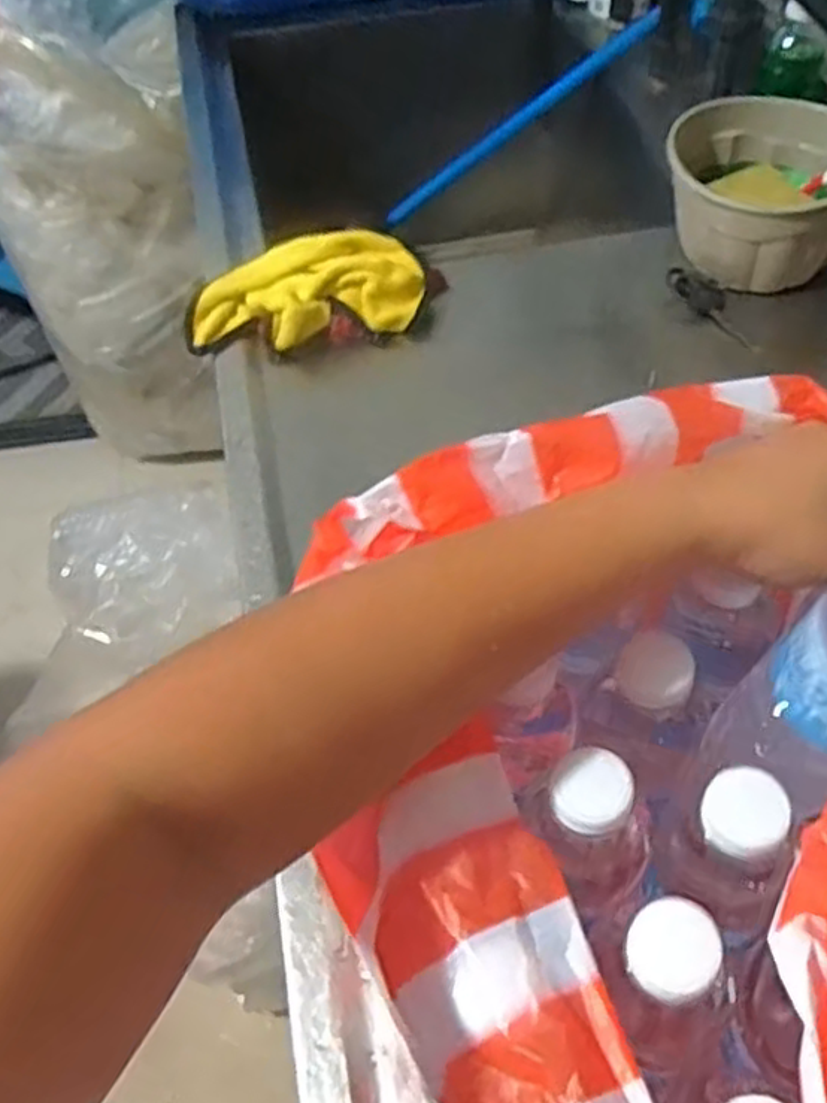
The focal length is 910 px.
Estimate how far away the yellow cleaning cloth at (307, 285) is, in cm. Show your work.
Edges: (189, 313), (428, 273)
Physical size ≈ 21.3 cm
Apparent size = √((428 - 189)² + (313 - 273)²) = 242 px
Distance from the camera = focal length · physical size / apparent size = 910 · 21.3 / 242 = 80.1 cm
